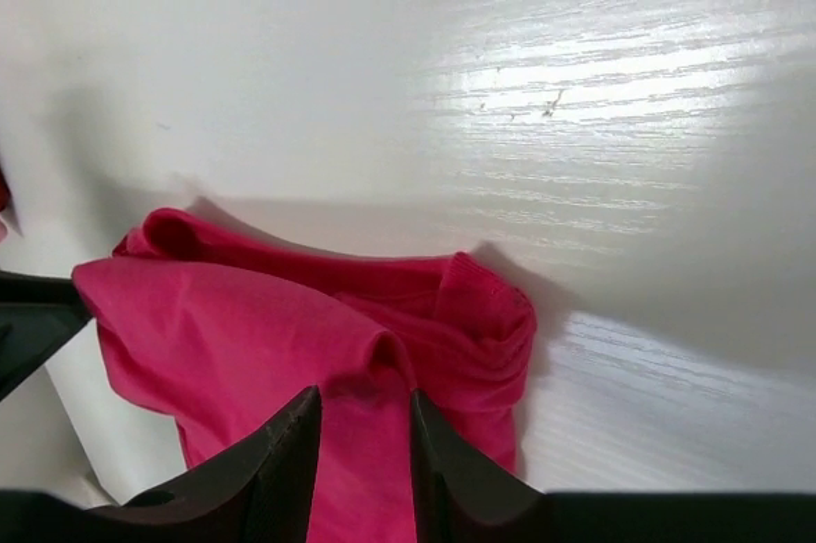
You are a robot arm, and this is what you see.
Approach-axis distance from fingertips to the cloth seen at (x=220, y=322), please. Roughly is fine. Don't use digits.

five centimetres

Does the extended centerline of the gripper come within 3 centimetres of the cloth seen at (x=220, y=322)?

nope

